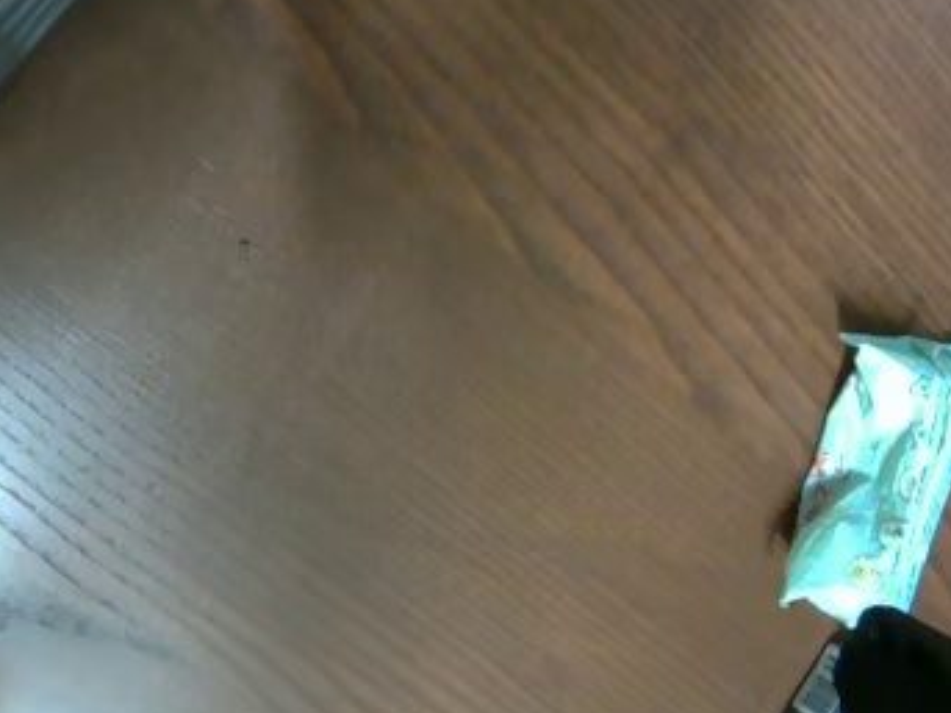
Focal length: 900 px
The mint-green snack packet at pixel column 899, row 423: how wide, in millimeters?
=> 49 mm.
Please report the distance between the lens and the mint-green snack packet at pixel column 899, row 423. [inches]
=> 13.1 in.
